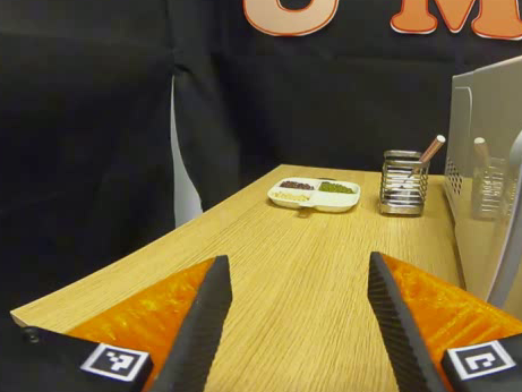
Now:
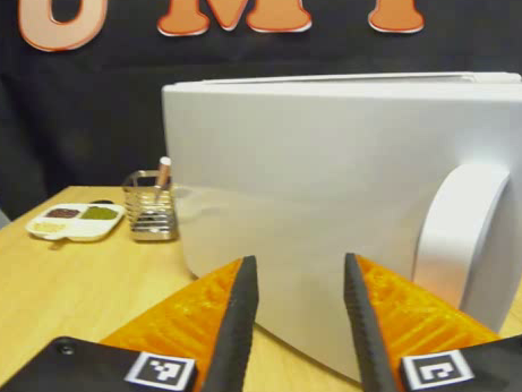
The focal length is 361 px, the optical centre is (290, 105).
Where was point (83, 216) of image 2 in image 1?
[320, 189]
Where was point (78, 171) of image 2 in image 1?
[286, 152]
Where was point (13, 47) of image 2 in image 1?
[229, 28]
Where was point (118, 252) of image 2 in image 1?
[366, 222]
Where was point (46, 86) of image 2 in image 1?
[266, 68]
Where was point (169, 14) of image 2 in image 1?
[401, 12]
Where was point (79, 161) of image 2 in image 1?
[291, 142]
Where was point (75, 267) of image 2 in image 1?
[326, 234]
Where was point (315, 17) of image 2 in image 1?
out of view
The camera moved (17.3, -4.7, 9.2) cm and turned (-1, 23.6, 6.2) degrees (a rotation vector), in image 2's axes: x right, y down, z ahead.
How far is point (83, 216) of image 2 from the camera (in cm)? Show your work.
Same point in image 1: (320, 189)
Lens distortion: too large to triangulate
Depth ≈ 55.3 cm
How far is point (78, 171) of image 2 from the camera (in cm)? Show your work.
Same point in image 1: (286, 152)
Lens distortion: too large to triangulate
Depth ≈ 86.1 cm
